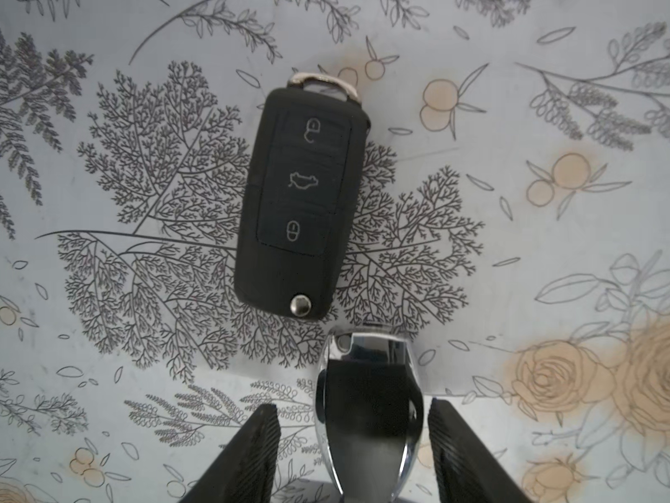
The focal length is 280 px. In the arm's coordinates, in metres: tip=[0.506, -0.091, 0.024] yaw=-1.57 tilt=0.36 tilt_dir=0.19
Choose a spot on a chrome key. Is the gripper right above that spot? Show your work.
Chrome key: pixel (371, 392)
Where the gripper would land: (349, 413)
Offset right in the image: about 0.007 m
Offset up in the image: about 0.013 m
Image right, in the arm's axes = (cos(yaw), sin(yaw)) = (cos(-1.57), sin(-1.57)) = (0.001, -1.000)
Image up, in the arm's axes = (-sin(yaw), cos(yaw)) = (1.000, 0.001)
Move = offset right * image right + offset up * image up = 0.007 * (0.001, -1.000) + 0.013 * (1.000, 0.001) = (0.013, -0.007) m
Target = tip + move = (0.506, -0.091) + (0.013, -0.007) = (0.519, -0.098) m
Length of the move = sqrt(0.013^2 + (-0.007)^2) = 0.015 m
Lined up (within 0.02 m)? 0.015 < 0.02, so yes
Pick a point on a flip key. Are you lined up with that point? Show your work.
Flip key: pixel (299, 200)
Where the gripper would land: (349, 413)
Offset right in the image: about -0.013 m
Offset up in the image: about 0.065 m
Image right, in the arm's axes = (cos(yaw), sin(yaw)) = (cos(-1.57), sin(-1.57)) = (0.001, -1.000)
Image up, in the arm's axes = (-sin(yaw), cos(yaw)) = (1.000, 0.001)
Move = offset right * image right + offset up * image up = -0.013 * (0.001, -1.000) + 0.065 * (1.000, 0.001) = (0.065, 0.013) m
Target = tip + move = (0.506, -0.091) + (0.065, 0.013) = (0.571, -0.078) m
Length of the move = sqrt(0.065^2 + 0.013^2) = 0.066 m
Lined up (within 0.02 m)? 0.066 >= 0.02, so no
